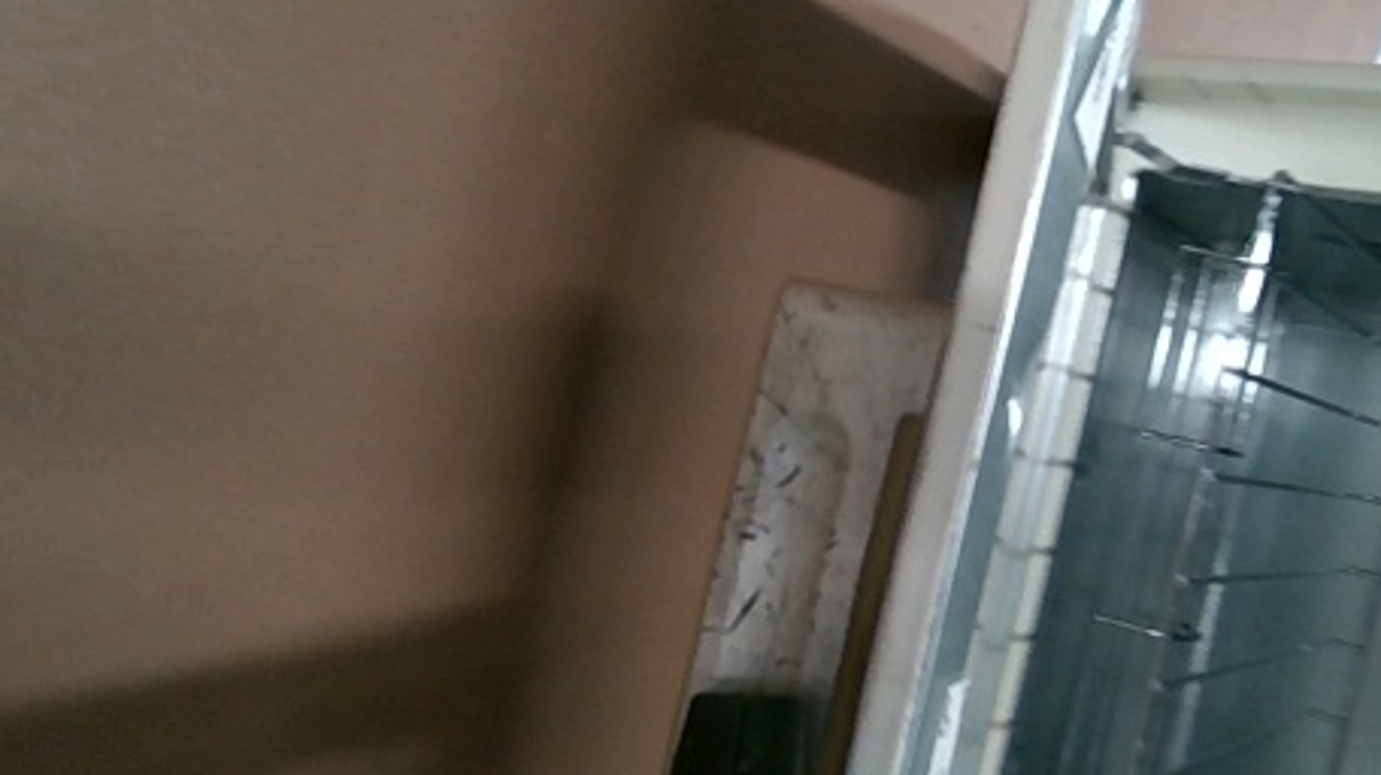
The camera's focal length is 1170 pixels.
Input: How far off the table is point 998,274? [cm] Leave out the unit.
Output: 9.7
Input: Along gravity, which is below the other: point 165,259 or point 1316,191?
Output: point 165,259
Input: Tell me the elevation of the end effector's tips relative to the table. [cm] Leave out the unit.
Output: 7.7
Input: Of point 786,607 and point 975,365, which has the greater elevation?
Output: point 975,365
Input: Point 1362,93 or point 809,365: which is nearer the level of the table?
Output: point 809,365
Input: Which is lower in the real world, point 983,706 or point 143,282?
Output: point 143,282
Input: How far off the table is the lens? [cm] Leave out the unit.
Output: 16.5
